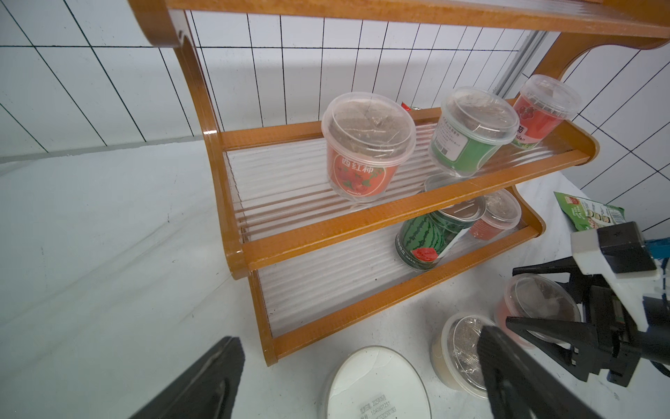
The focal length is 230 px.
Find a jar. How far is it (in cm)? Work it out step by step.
Location: (374, 384)
Endpoints: (329, 382), (422, 382)
Apparent span = 422 - 329 = 93 px
Actual span ≈ 7.7 cm
Distance from the camera = focal length * actual span / apparent span = 230 * 7.7 / 93 = 19.0 cm
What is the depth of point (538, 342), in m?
0.256
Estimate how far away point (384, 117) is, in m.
0.196
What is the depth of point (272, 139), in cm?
24.4
